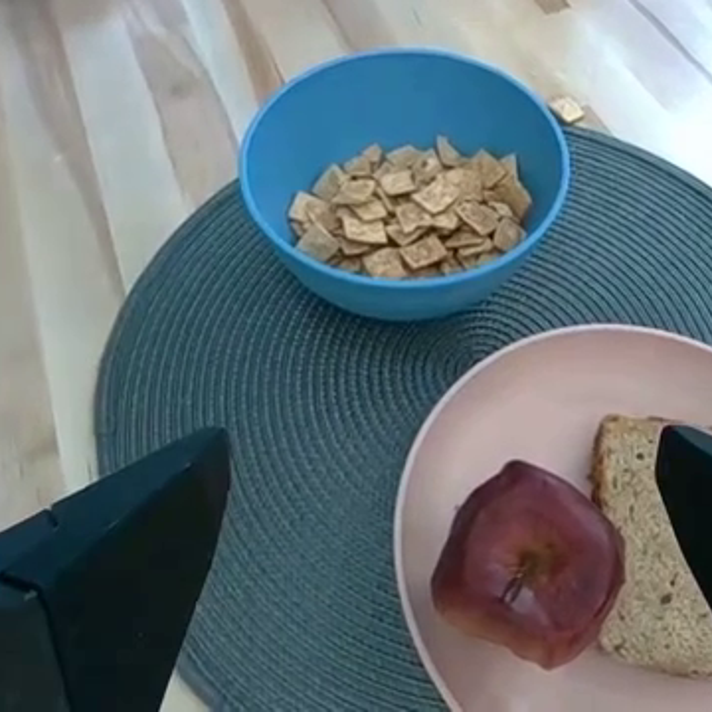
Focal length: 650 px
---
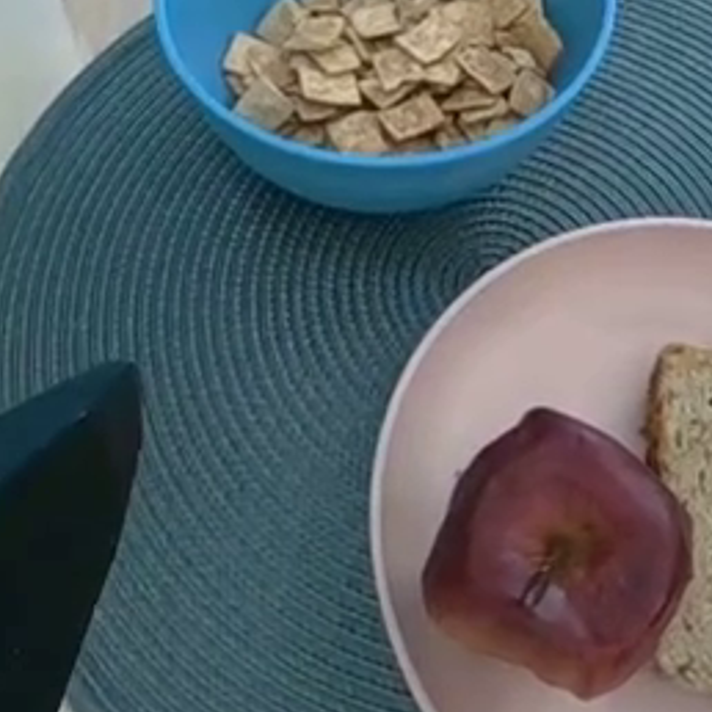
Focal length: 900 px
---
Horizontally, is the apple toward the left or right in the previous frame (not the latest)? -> Right.
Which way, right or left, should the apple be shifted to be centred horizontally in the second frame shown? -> Left.
